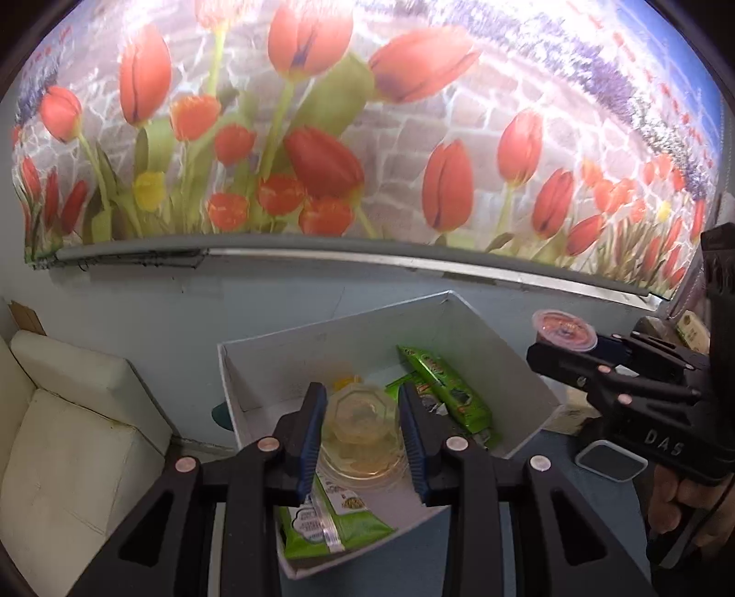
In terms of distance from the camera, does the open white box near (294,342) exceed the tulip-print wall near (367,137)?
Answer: yes
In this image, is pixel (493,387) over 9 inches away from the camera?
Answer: yes
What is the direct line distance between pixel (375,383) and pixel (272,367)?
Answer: 5.6 inches
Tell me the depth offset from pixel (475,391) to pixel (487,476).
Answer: -11.3 inches
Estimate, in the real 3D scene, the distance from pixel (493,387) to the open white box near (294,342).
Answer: 9.5 inches
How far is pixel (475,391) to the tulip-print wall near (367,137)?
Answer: 12.9 inches
